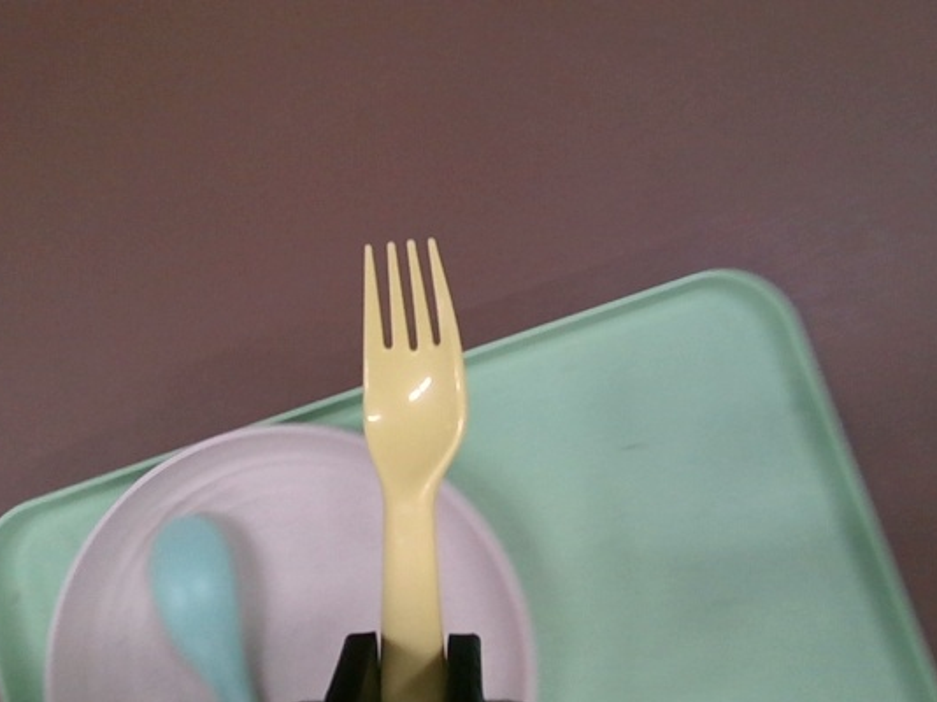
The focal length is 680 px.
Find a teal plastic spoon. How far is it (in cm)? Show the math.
Pixel: (193, 562)
Opposite edges: (170, 640), (240, 626)
Span in pixels = sqrt((240 - 170)^2 + (640 - 626)^2) = 71 px
Actual span ≈ 2.7 cm
Depth = focal length * actual span / span in pixels = 680 * 2.7 / 71 = 25.9 cm
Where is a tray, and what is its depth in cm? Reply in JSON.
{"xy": [657, 465], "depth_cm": 29.3}
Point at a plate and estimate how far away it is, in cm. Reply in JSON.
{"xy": [290, 490], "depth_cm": 29.1}
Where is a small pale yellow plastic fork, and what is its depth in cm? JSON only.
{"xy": [414, 402], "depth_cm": 16.2}
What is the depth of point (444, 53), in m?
0.315
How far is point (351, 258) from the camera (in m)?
0.309
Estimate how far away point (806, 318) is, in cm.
30.0
